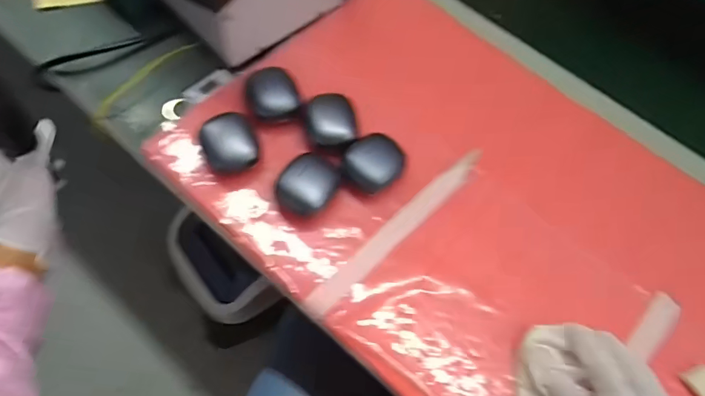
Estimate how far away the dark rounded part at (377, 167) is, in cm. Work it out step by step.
Endpoints: (350, 182), (397, 143)
Real span ≈ 5.5 cm
Span in the image = √((397 − 350)² + (182 − 143)²) = 61 px
Focal length ≈ 440 px
Distance from the camera = focal length × real span / span in the image = 440 × 5.5 / 61 = 39.7 cm
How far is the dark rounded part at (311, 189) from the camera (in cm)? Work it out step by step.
Endpoints: (328, 160), (284, 211)
Real span ≈ 5.8 cm
Span in the image = √((328 − 284)² + (211 − 160)²) = 67 px
Distance from the camera = focal length × real span / span in the image = 440 × 5.8 / 67 = 38.1 cm
